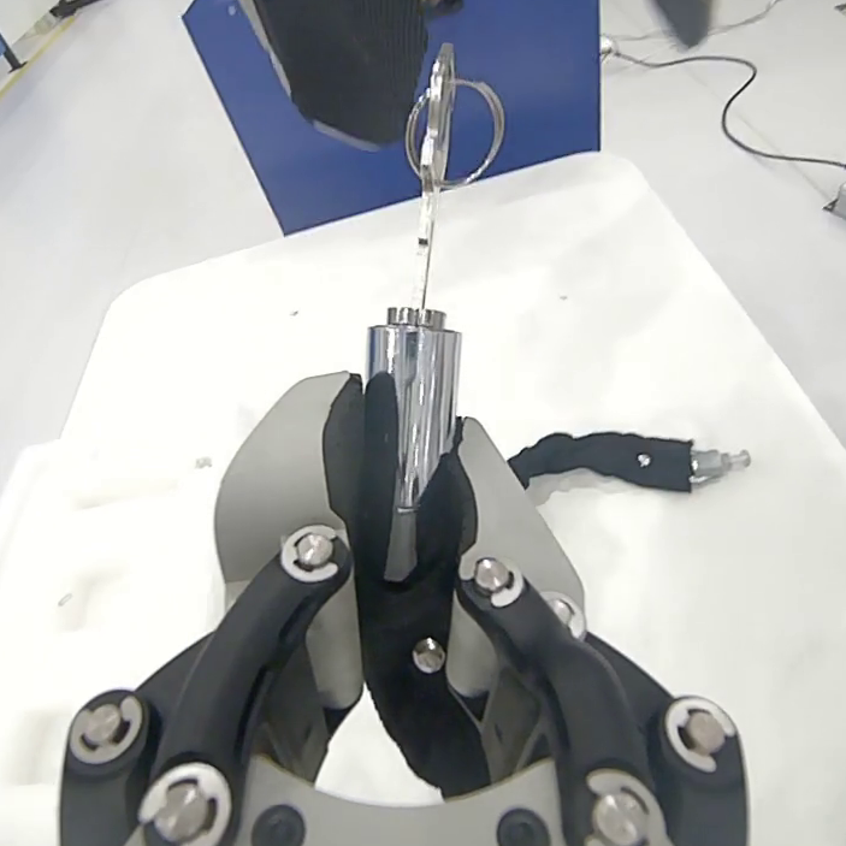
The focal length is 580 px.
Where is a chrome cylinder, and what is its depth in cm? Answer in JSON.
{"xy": [414, 347], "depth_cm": 11.3}
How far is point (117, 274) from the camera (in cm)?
188.6
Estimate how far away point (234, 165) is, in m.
2.142
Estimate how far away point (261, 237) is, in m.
1.783
